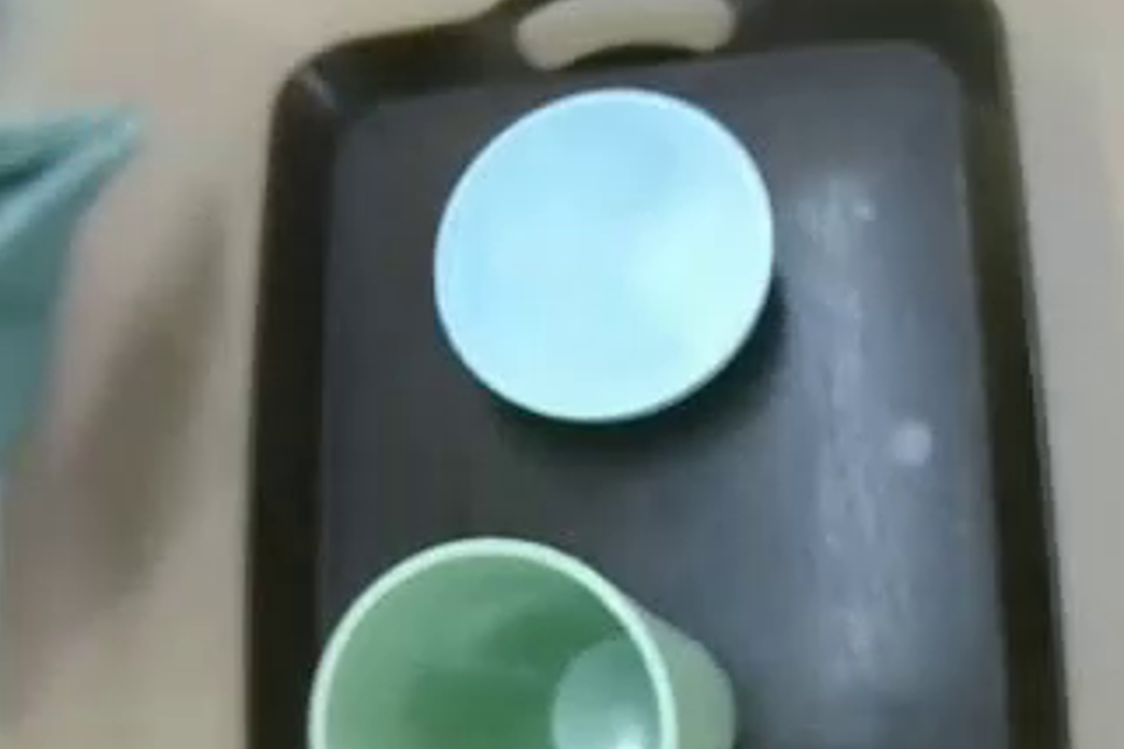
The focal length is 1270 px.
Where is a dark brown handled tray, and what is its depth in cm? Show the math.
Location: (835, 516)
Edge pixels: (251, 561), (1044, 510)
Span in the image = √((1044 − 251)² + (561 − 510)²) = 795 px
Real span ≈ 28.3 cm
Depth = focal length × real span ÷ span in the image = 1270 × 28.3 ÷ 795 = 45.2 cm
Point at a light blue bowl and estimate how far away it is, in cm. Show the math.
Location: (611, 232)
Edge pixels: (435, 257), (772, 257)
Span in the image = 772 − 435 = 337 px
Real span ≈ 11.5 cm
Depth = focal length × real span ÷ span in the image = 1270 × 11.5 ÷ 337 = 43.3 cm
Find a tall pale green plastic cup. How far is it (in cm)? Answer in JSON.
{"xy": [516, 726], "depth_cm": 40.0}
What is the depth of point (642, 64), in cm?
48.3
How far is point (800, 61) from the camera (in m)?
0.471
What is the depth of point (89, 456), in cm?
49.7
